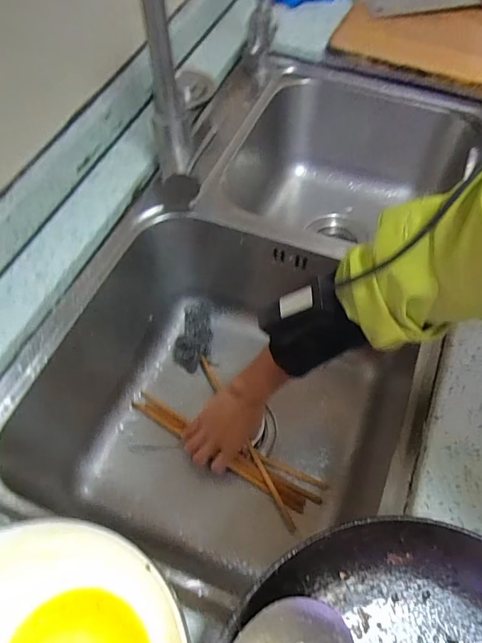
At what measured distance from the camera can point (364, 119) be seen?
729mm

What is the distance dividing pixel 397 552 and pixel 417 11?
0.813 meters

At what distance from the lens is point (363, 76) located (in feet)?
2.284

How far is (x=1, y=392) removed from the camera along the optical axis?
0.419m

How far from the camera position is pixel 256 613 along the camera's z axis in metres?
0.256

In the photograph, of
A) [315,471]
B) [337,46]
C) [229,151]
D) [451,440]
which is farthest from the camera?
[337,46]

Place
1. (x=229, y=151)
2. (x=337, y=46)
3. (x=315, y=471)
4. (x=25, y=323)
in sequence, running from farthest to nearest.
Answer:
(x=337, y=46) → (x=229, y=151) → (x=315, y=471) → (x=25, y=323)

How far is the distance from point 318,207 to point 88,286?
1.510ft

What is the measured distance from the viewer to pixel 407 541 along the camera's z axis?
11.30 inches

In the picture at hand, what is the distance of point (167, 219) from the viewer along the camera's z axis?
0.559 metres

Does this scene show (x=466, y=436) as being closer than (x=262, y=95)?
Yes

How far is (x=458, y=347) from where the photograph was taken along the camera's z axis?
1.318 ft

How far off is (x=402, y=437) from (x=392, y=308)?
0.475 feet

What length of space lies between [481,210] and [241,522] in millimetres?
441

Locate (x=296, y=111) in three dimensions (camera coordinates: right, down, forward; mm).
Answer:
(93, -338, 734)

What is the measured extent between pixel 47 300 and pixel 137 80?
1.062 ft

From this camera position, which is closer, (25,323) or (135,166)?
(25,323)

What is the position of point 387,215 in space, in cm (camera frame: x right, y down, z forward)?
(11.1, -7.8, 32.3)

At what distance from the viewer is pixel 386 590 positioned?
28.1 cm

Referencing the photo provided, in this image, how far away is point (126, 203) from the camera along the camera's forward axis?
1.766 ft

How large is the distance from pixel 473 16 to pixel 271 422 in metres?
0.704

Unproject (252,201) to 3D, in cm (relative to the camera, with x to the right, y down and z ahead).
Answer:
(2.3, -20.2, 76.1)

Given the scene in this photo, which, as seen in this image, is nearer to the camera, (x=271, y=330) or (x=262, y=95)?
(x=271, y=330)
